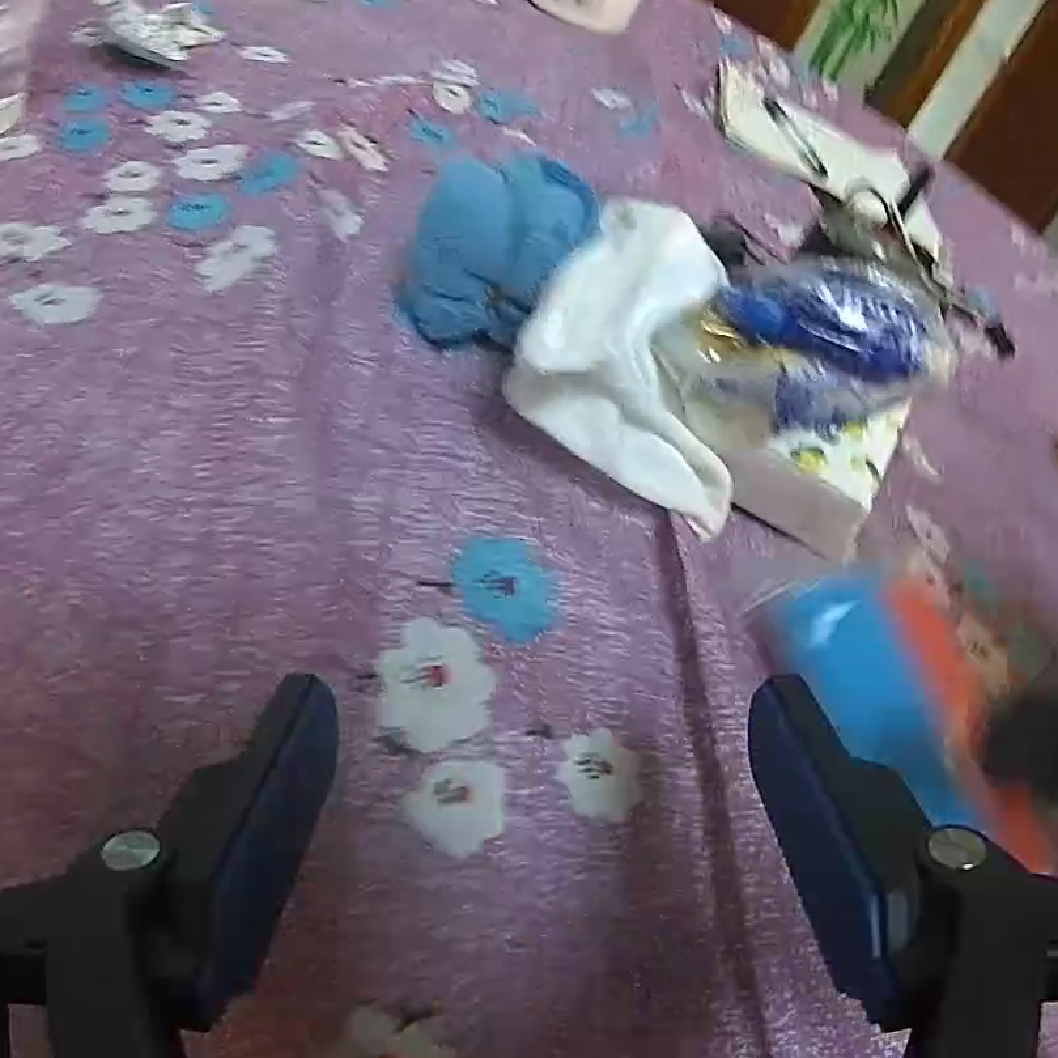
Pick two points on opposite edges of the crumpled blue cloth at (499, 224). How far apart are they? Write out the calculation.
Physical span ~ 5.8 cm
Endpoints: (419, 335), (548, 159)
Span in pixels = sqrt((548 - 419)**2 + (335 - 159)**2) = 218 px
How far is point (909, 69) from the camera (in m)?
1.21
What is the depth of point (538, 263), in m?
0.19
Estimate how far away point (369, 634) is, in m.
0.14
